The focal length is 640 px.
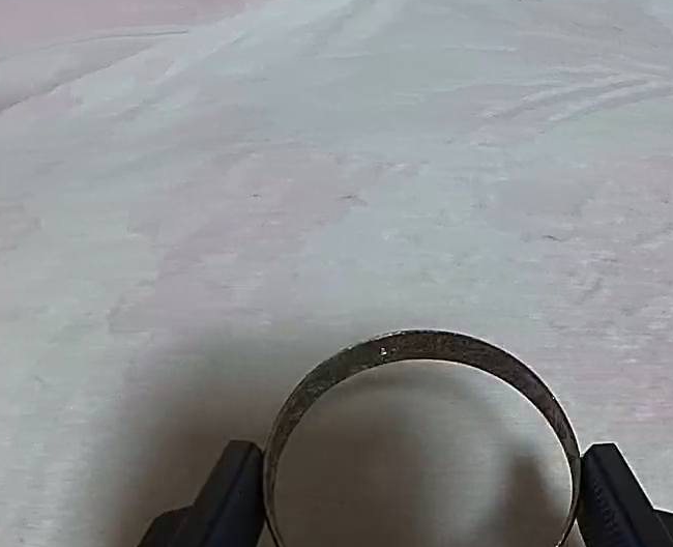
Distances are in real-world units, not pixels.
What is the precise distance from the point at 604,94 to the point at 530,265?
0.383 ft

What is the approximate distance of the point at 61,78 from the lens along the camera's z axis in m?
0.446

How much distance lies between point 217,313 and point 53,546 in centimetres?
9.6

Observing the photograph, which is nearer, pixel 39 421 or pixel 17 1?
pixel 39 421

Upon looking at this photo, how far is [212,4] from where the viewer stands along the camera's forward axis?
0.458m

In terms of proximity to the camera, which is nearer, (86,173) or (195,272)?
(195,272)

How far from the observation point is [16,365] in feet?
0.744

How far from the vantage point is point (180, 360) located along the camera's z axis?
20.5cm

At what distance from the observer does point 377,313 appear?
19.8 cm

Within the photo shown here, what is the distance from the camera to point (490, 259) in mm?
203

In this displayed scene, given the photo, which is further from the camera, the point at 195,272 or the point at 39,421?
the point at 195,272

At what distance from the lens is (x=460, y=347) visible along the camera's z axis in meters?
0.133

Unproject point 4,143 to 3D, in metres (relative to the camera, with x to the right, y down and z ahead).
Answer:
(-0.232, -0.089, 0.391)

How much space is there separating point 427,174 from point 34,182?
0.731 ft

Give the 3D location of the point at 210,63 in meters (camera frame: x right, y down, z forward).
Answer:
(-0.082, -0.132, 0.382)

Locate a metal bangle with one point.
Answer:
(402, 350)

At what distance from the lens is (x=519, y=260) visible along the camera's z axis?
7.84 inches

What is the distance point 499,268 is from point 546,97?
11.1 centimetres

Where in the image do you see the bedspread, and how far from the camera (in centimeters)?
[508, 137], 24.8 centimeters
